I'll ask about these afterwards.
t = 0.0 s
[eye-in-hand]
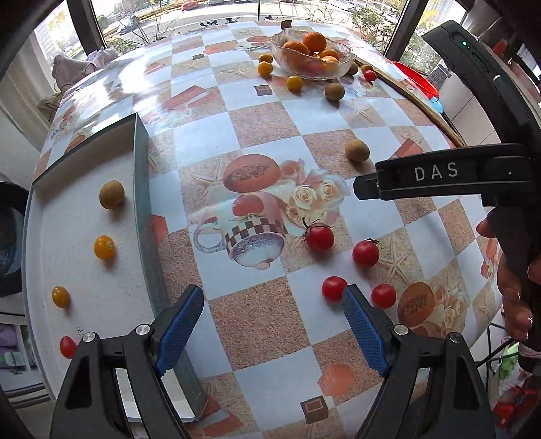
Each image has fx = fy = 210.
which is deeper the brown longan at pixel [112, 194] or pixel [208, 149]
Pixel [208, 149] is the farther one.
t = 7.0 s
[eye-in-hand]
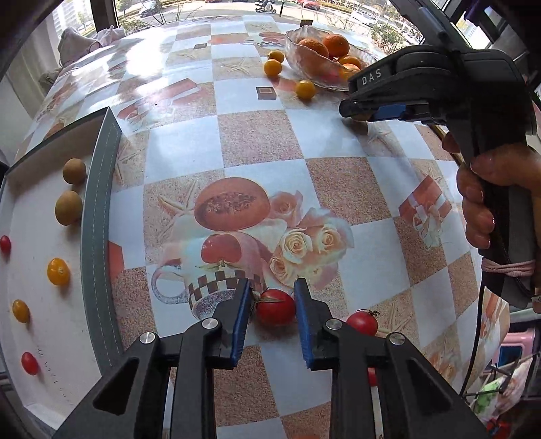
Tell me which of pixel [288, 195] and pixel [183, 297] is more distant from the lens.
Probably pixel [288, 195].
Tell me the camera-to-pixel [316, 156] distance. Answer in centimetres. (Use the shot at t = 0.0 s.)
The depth is 19.9 cm.
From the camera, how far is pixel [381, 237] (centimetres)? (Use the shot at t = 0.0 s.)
17.7 cm, roughly.
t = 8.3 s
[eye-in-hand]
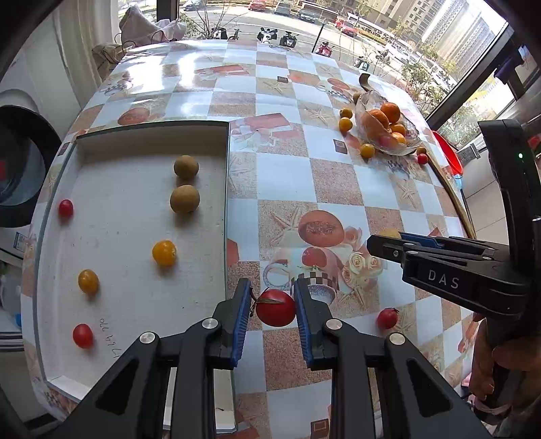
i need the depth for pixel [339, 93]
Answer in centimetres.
That's 33.1 cm.
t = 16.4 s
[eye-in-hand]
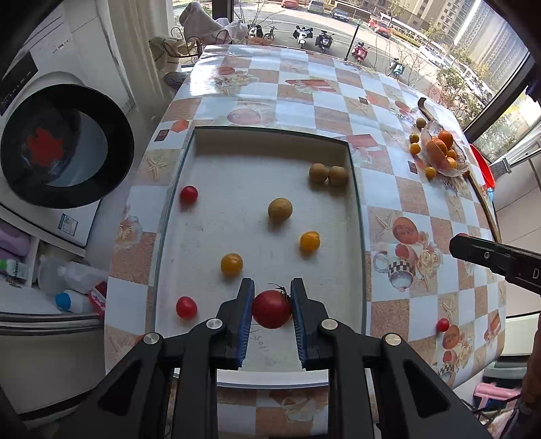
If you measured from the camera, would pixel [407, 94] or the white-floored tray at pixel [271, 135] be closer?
It's the white-floored tray at pixel [271, 135].
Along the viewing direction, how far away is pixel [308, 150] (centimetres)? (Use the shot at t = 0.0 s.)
I'd say 20.0 cm.
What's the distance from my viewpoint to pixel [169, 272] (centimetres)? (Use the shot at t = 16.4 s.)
It's 20.7 cm away.
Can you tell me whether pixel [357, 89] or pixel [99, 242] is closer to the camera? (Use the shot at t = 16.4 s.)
Pixel [357, 89] is in front.
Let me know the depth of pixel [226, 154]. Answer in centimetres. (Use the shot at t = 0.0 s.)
Its depth is about 19.2 cm.
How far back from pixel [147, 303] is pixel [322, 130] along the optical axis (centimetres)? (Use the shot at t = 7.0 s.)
That's about 6.4 cm.
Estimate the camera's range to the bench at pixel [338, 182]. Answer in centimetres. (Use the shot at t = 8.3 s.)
24.4 cm, roughly.
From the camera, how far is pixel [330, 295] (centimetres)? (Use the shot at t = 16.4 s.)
About 21.9 cm from the camera.
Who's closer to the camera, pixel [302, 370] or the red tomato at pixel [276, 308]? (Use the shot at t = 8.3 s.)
The red tomato at pixel [276, 308] is nearer.
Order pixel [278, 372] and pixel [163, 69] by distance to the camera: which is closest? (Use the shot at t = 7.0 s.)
It's pixel [278, 372].
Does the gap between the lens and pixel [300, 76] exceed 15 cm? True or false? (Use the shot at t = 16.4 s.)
true
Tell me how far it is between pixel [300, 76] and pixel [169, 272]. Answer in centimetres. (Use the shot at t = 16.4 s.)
They're about 43.9 cm apart.
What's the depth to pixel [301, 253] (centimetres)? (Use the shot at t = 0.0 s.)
Roughly 16.9 cm from the viewpoint.
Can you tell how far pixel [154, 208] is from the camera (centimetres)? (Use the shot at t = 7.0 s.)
13.5 cm, roughly.
